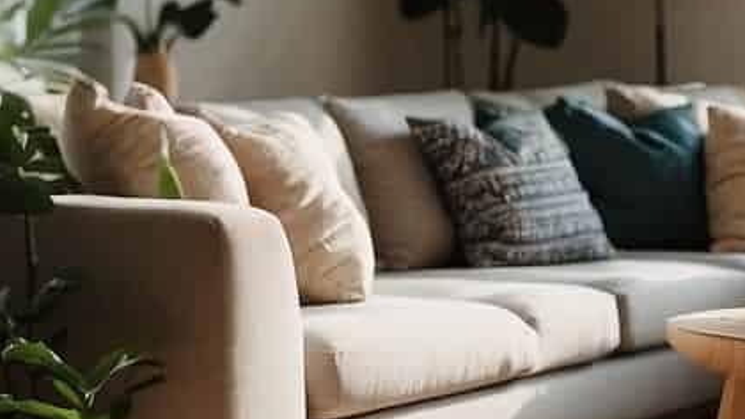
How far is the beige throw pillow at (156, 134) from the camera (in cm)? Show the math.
Endpoints: (61, 141), (236, 162)
Physical size ≈ 32.2 cm
Size in pixels = √((236 - 61)² + (162 - 141)²) = 176 px
Focal length ≈ 2370 px
Depth = focal length × physical size / size in pixels = 2370 × 32.2 / 176 = 433.6 cm
